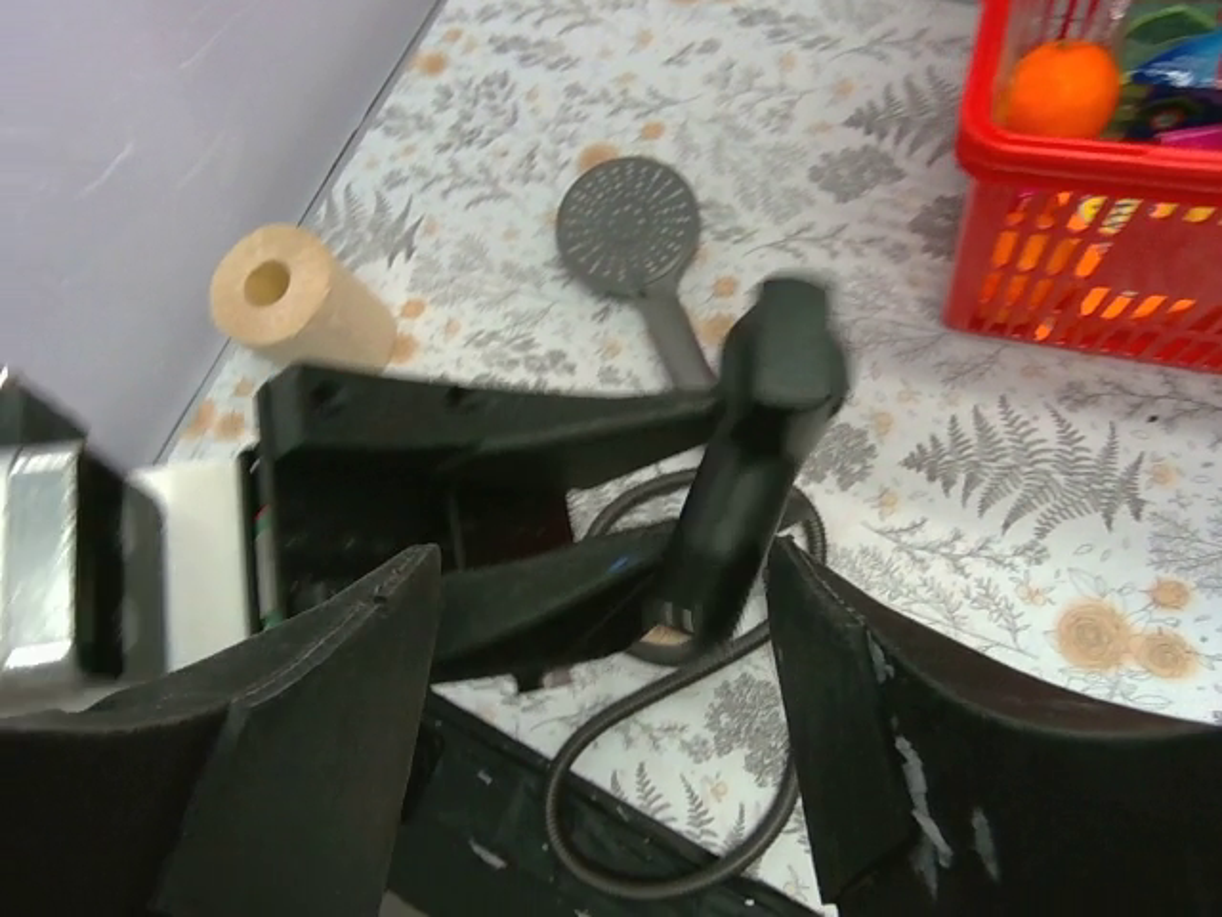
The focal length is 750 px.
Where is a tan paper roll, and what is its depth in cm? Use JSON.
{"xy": [287, 300], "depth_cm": 56.2}
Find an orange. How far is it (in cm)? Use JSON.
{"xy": [1062, 94], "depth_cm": 48.3}
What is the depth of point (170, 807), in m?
0.058
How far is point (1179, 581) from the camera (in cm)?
48.2
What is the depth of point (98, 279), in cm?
61.6
